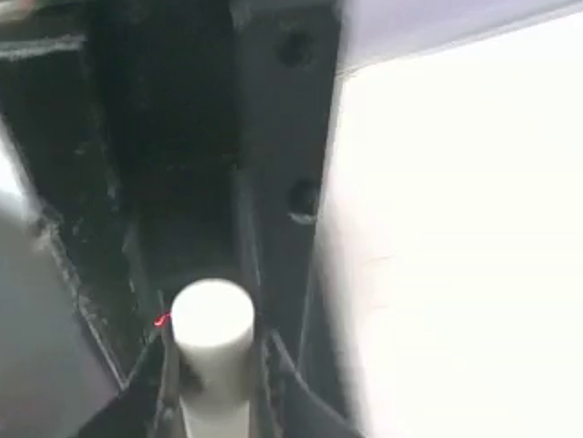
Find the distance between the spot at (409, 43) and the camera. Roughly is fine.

~73 centimeters

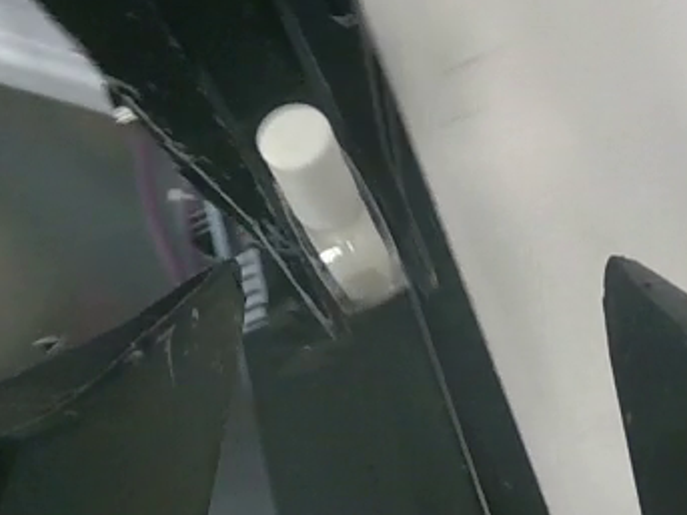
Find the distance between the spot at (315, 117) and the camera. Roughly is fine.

~17 centimeters

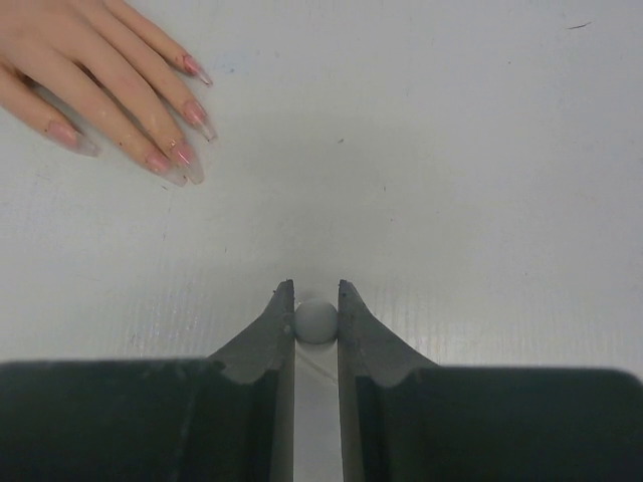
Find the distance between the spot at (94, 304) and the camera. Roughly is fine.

~20 centimeters

